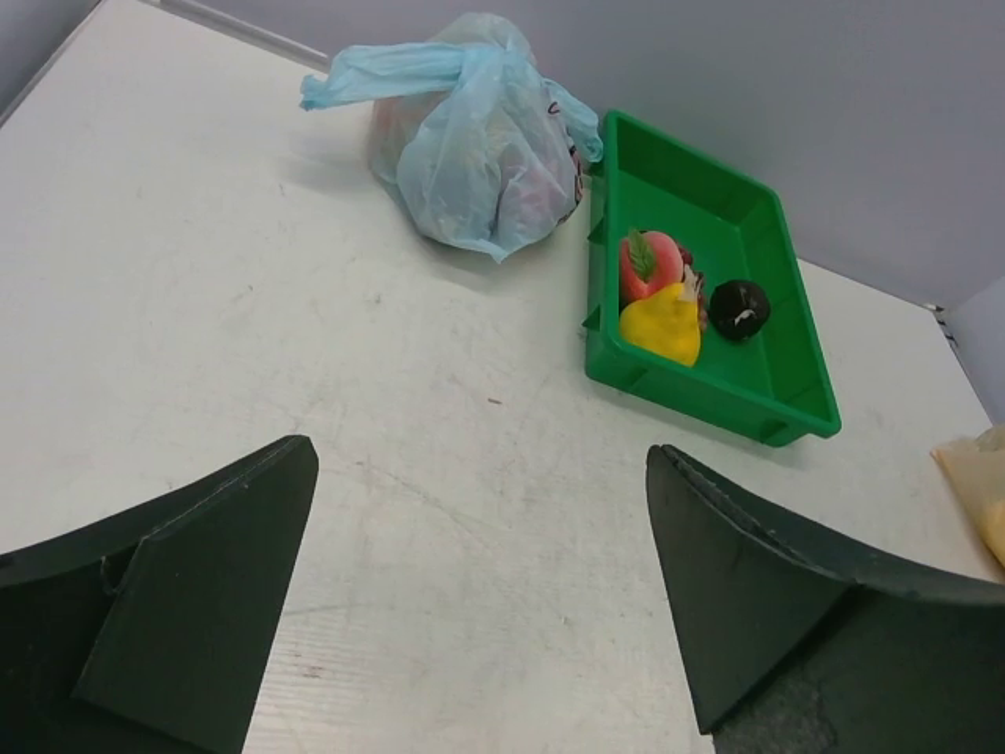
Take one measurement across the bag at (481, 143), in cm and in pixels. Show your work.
Real size ≈ 19.7 cm
Endpoints: (388, 46), (558, 225)
Apparent size = √((558 − 388)² + (225 − 46)²) = 247 px
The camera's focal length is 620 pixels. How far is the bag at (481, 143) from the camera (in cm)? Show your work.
Depth = focal length × real size / apparent size = 620 × 19.7 / 247 = 49.4 cm
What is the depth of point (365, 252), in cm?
51.9
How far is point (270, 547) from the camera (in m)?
0.12
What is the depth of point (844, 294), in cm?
82.9
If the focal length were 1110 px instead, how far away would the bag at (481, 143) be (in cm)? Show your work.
Depth = focal length × real size / apparent size = 1110 × 19.7 / 247 = 88.5 cm
